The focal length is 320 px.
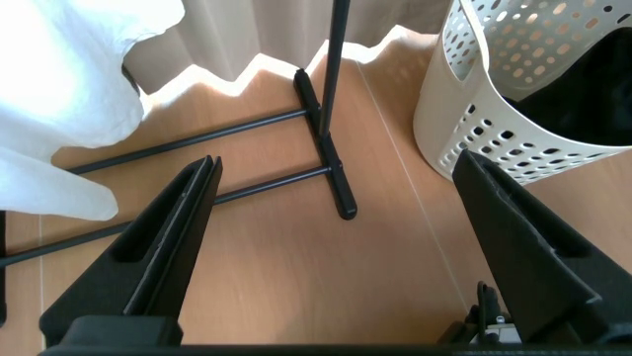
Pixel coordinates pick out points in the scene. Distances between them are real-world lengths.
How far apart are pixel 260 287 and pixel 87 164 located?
1.610 feet

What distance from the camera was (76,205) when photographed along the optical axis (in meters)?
0.371

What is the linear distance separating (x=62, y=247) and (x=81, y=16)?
521mm

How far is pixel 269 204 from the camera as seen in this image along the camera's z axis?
734mm

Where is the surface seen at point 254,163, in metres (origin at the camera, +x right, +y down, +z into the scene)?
(-0.140, -0.027, 0.767)

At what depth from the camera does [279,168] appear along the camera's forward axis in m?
0.763

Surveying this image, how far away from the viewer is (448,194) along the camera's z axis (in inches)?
29.63

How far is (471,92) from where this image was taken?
1.636 ft

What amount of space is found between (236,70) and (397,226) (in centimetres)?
53.8

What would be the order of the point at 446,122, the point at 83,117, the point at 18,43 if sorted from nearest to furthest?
the point at 18,43, the point at 83,117, the point at 446,122

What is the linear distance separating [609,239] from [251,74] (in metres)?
0.932

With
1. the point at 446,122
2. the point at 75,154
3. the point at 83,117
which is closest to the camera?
the point at 83,117

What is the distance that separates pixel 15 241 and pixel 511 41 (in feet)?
3.886

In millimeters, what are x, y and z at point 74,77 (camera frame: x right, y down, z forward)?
(-263, -107, 354)

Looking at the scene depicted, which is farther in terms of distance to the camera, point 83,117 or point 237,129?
point 237,129

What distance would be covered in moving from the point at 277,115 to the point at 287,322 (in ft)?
1.538

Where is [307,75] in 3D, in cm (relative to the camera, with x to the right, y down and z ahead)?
(-1.6, -25.5, 83.5)

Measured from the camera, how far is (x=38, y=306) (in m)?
0.652

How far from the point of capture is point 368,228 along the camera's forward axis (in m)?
0.717

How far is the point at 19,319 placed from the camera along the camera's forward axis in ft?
2.105

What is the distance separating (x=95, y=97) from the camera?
0.386 m

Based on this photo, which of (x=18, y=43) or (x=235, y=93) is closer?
(x=18, y=43)

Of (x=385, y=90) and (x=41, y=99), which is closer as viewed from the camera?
(x=41, y=99)
